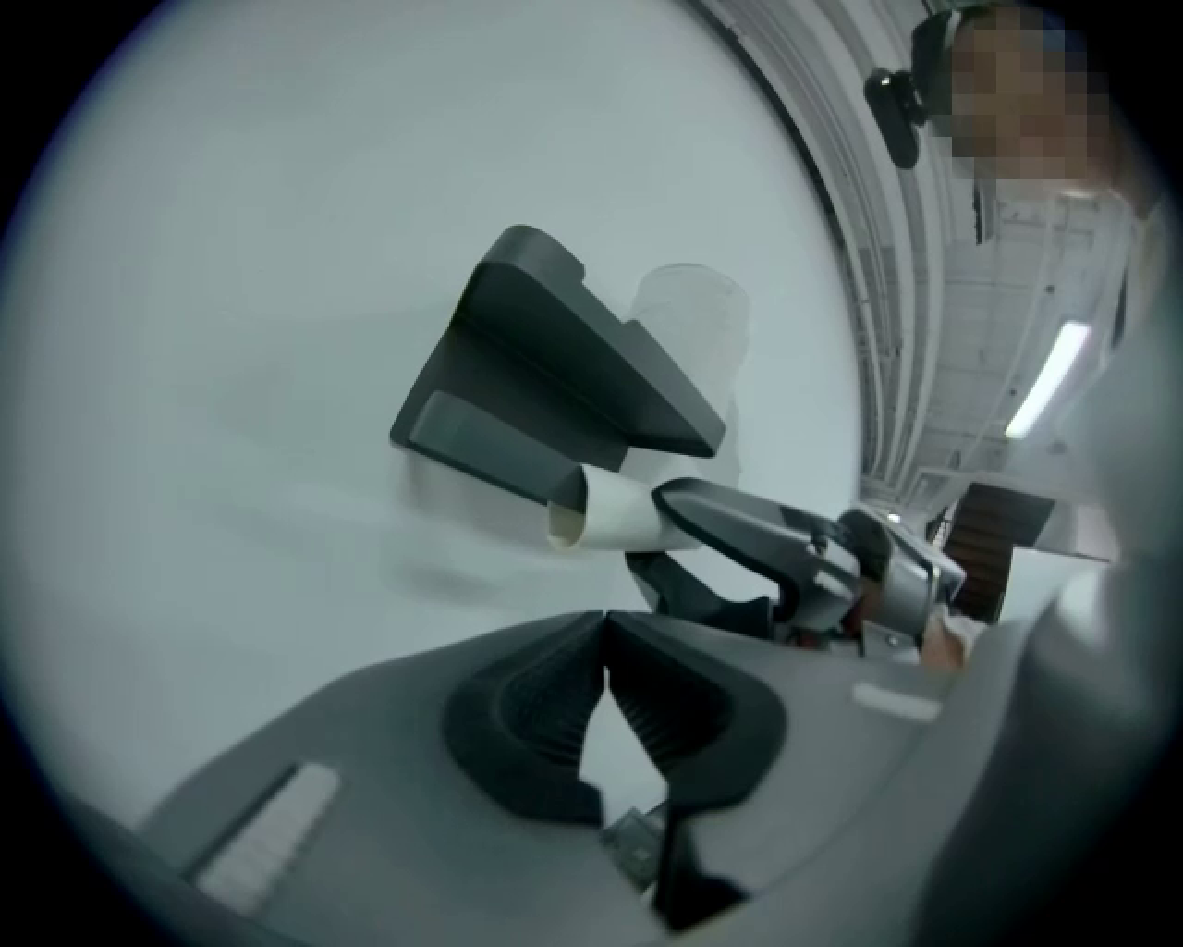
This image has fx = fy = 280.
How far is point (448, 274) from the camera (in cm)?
13.7
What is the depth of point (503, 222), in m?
0.147
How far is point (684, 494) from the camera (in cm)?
13.0
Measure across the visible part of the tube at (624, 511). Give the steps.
Physical size ≈ 3.5 cm
Endpoints: (622, 550), (626, 478)
Size in the image = √((626 − 622)² + (550 − 478)²) = 72 px
